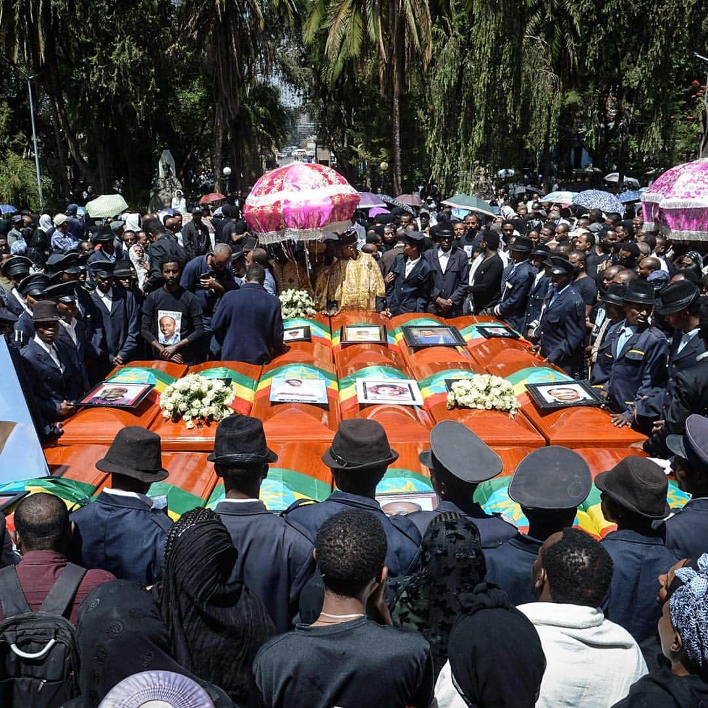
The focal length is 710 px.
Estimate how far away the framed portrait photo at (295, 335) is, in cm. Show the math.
Edge pixels: (283, 335), (311, 333)
Actual size ≈ 27.9 cm
Size in pixels = √((311 − 283)² + (335 − 333)²) = 28 px
Distance = focal length × actual size ÷ size in pixels = 710 × 27.9 ÷ 28 = 707.5 cm
